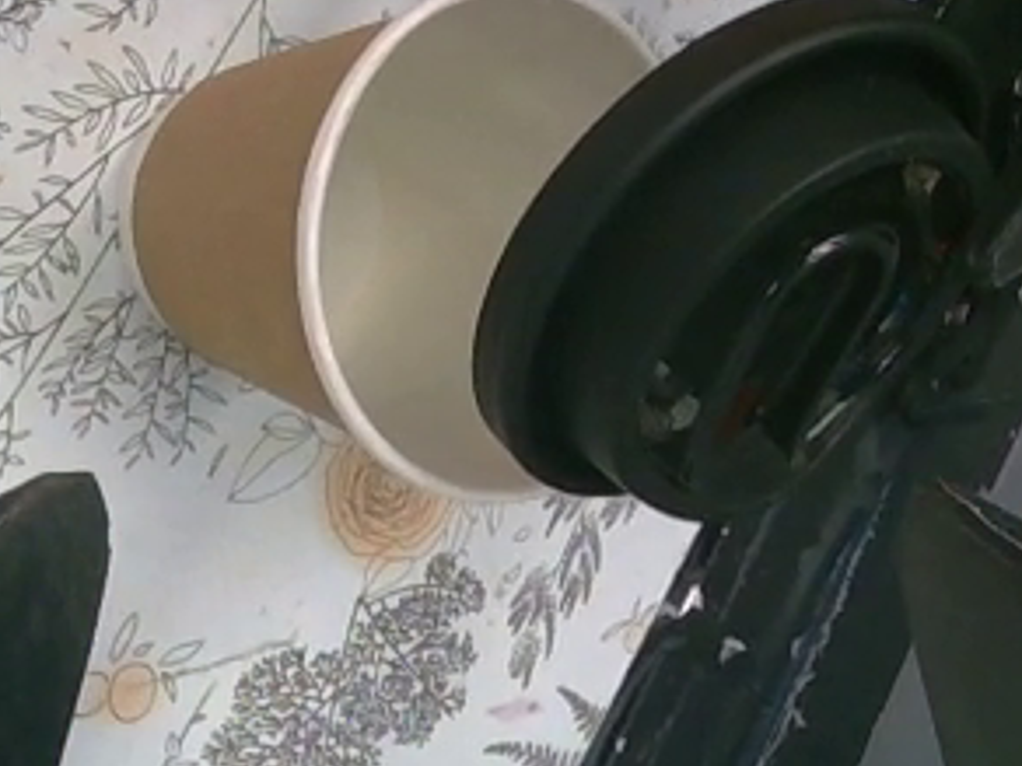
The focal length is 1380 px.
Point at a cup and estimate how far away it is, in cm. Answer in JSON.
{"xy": [383, 176], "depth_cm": 29.7}
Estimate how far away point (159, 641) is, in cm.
29.6
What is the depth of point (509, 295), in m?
0.18
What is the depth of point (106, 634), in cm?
28.7
